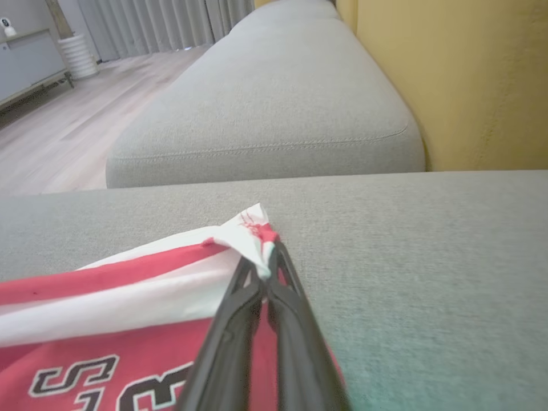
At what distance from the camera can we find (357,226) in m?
0.21

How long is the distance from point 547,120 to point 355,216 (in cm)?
29.2

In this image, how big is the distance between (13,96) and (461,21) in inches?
111.29

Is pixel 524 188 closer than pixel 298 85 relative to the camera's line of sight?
Yes

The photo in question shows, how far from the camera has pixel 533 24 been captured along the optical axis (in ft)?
0.95

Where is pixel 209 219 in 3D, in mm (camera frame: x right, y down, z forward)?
(-56, 12, 241)

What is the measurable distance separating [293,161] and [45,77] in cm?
294.1

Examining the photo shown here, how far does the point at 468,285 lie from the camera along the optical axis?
0.523 ft

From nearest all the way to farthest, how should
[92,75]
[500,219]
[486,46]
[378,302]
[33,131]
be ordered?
[378,302], [500,219], [486,46], [33,131], [92,75]

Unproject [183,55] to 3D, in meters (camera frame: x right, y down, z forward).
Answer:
(-0.981, -1.626, 3.119)

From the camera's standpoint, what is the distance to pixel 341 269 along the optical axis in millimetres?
177

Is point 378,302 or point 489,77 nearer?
point 378,302

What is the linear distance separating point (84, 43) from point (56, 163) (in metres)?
2.27

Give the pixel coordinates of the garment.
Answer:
[68,320]

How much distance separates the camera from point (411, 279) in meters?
0.17

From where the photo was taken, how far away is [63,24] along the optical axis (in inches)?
108.61

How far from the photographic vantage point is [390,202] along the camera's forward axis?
23.3cm

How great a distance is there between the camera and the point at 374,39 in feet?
2.90
